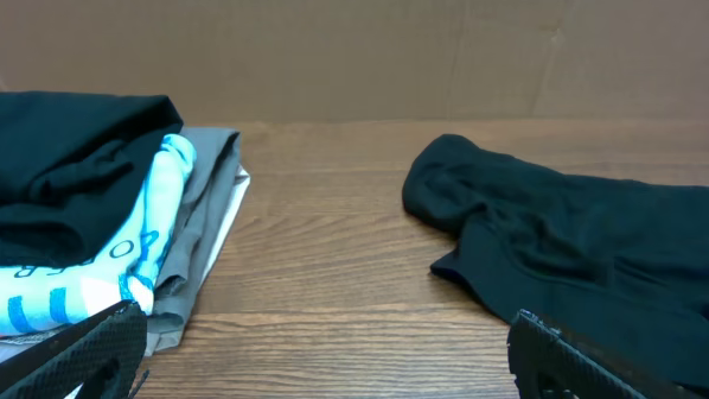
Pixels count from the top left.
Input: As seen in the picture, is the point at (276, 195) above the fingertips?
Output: yes
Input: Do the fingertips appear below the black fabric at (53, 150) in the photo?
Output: yes
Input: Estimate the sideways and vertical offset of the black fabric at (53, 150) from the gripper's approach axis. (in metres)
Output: 0.196m left; 0.024m down
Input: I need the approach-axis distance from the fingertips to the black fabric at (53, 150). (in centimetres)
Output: 18.3cm
